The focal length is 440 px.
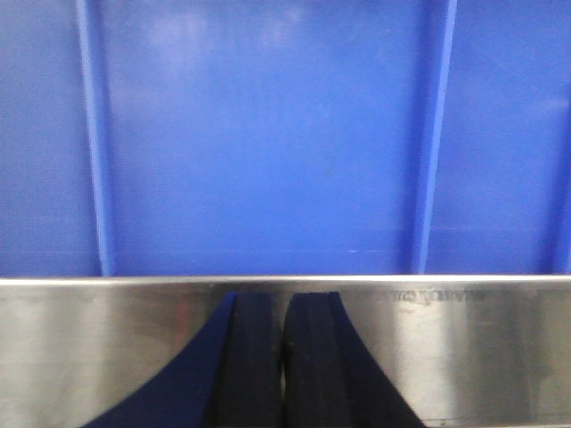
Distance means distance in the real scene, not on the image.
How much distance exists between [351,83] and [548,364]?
14.8cm

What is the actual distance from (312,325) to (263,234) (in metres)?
0.103

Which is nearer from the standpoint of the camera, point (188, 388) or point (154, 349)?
point (188, 388)

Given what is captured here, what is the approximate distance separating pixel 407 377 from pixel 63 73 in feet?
0.643

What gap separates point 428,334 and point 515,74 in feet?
0.388

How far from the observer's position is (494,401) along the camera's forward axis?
7.63 inches

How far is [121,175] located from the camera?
0.192 metres

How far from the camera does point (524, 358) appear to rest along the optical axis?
0.629 ft

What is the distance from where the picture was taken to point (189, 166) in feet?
0.632

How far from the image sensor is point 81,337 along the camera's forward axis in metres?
0.183

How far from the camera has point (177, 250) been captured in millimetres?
196

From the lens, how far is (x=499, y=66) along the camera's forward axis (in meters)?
0.190

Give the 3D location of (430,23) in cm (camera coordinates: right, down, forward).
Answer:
(6.3, -7.0, 18.2)

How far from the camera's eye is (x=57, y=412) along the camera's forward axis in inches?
7.34

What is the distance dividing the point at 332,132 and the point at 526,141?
0.084 metres

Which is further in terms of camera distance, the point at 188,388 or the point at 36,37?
the point at 36,37

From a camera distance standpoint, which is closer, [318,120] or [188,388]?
[188,388]

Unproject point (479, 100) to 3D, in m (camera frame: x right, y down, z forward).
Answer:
(0.088, -0.041, 0.192)

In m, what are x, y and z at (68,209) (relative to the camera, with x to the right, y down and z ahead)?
(-0.090, 0.007, 0.194)

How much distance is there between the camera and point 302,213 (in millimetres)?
194

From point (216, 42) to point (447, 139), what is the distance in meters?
0.108
